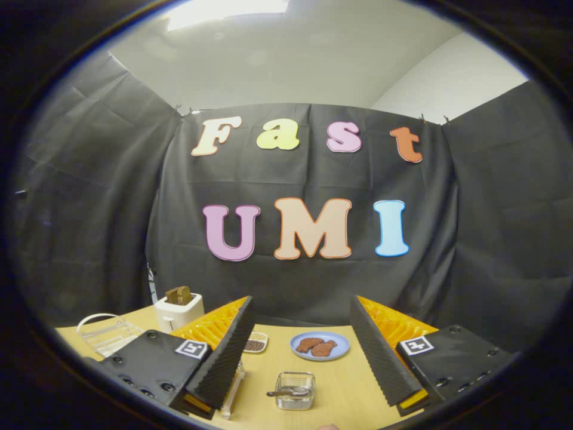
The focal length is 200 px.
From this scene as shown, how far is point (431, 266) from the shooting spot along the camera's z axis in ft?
2.504

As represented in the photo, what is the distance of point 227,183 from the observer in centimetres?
99.6

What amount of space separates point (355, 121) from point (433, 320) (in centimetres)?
142.5

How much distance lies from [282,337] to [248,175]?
34.54 inches

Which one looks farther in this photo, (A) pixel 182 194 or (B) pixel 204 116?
(B) pixel 204 116

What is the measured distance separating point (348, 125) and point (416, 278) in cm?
104.3

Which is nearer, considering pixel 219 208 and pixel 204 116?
pixel 219 208

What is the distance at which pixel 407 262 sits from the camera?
2.588 ft

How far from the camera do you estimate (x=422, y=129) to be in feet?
3.093

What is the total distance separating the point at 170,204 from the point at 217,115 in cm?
74.6

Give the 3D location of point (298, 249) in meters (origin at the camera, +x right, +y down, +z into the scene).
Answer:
(0.056, 0.187, 0.899)

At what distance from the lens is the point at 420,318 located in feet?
2.287

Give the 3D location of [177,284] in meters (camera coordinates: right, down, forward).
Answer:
(-0.621, 0.433, 0.908)

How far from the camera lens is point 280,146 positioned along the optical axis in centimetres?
101.2

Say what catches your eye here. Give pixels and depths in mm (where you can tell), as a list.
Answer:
- blue plate (319, 344): 535 mm
- small clear wire basket (295, 391)
- white toaster (178, 310): 475 mm
- wooden table (336, 382)
- clear upright stand (233, 389)
- white wire rack (109, 334)

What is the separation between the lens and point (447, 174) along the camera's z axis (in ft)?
2.690

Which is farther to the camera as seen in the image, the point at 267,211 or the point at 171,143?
the point at 171,143

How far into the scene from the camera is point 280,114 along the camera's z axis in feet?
3.497
